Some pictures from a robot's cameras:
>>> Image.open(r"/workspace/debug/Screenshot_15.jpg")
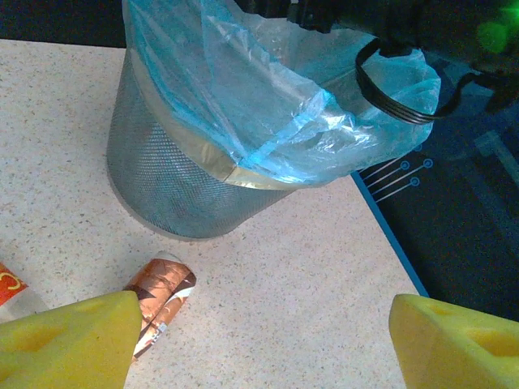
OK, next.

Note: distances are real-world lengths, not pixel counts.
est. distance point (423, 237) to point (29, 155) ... 25.7 inches
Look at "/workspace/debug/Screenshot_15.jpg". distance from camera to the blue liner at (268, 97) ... 6.7 inches
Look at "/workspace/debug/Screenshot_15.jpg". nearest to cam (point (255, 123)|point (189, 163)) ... point (255, 123)
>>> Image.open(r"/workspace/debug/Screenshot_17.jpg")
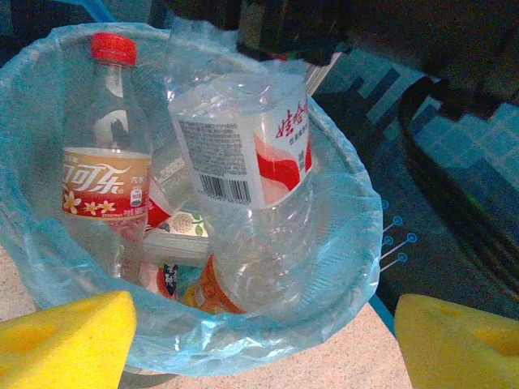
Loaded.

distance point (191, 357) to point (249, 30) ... 5.1 inches
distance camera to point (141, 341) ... 5.1 inches
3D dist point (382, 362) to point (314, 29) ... 22.4 inches
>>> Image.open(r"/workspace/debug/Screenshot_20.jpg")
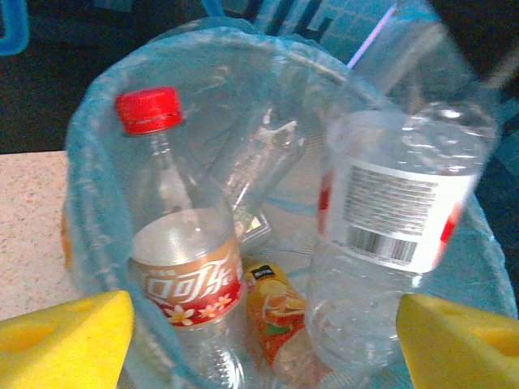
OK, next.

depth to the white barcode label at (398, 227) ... 4.9 inches
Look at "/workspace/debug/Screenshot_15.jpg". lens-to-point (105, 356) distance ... 2.9 inches
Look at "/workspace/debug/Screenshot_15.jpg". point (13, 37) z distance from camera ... 15.6 inches
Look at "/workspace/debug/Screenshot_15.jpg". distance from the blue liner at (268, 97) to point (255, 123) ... 0.8 inches
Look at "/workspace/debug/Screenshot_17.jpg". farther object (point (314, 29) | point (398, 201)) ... point (398, 201)
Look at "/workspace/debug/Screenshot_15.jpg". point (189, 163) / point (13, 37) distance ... 13.5 inches
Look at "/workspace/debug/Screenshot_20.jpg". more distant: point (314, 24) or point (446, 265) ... point (314, 24)
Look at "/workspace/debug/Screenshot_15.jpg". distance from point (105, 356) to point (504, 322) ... 3.6 inches
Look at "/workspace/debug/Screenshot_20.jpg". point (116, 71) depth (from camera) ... 6.3 inches
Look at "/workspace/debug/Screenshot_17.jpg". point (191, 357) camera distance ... 5.4 inches
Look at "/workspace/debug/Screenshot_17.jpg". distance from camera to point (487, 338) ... 2.7 inches
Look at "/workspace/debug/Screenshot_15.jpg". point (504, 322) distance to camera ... 2.7 inches
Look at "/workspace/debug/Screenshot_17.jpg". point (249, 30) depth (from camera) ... 2.9 inches
